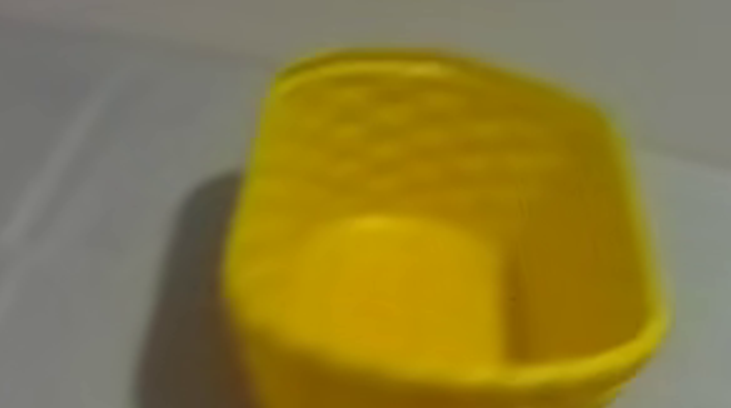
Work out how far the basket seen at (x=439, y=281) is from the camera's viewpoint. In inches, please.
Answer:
22.2 inches or so.
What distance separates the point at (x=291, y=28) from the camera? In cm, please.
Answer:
Looks like 70.5 centimeters.
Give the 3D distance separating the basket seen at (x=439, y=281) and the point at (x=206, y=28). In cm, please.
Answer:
They're about 28.5 centimeters apart.
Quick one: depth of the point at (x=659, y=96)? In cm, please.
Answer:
69.1 centimeters or so.
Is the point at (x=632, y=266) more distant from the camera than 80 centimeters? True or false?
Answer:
False
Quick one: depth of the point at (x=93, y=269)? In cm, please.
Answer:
Its depth is about 53.7 centimeters.
